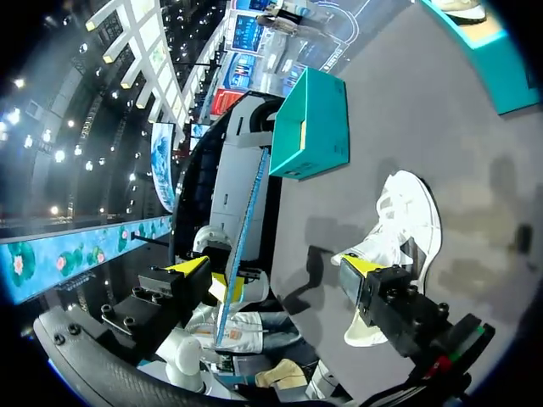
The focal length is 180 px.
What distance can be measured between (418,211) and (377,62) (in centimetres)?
40.8

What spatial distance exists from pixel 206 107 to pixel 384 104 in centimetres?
717.2

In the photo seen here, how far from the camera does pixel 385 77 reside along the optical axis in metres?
0.309

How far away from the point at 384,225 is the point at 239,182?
2527mm

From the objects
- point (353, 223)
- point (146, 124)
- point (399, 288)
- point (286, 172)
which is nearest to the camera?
point (399, 288)

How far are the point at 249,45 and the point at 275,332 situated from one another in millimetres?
8284

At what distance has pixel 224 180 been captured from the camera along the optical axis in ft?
8.493

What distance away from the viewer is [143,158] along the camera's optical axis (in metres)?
5.226

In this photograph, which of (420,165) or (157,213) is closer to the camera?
(420,165)

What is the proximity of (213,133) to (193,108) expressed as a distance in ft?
15.137

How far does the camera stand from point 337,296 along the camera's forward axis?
16.09 inches

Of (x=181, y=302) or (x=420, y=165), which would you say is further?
(x=420, y=165)

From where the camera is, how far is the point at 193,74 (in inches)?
223.47

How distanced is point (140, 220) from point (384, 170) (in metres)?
7.078

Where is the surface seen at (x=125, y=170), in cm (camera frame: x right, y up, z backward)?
(-493.6, 80.0, -434.3)

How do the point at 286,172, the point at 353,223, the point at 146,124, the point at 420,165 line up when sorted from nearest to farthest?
1. the point at 420,165
2. the point at 353,223
3. the point at 286,172
4. the point at 146,124

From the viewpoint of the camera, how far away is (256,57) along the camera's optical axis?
571.9 centimetres

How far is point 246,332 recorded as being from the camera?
3.427 ft

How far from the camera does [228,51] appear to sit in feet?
18.474

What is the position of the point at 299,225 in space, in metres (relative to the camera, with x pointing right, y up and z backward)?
(0.097, -0.127, -0.736)

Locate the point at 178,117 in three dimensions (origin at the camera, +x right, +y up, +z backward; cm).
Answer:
(-373.7, 300.1, -575.6)

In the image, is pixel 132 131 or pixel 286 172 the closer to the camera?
pixel 286 172

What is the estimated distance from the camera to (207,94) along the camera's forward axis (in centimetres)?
603.5
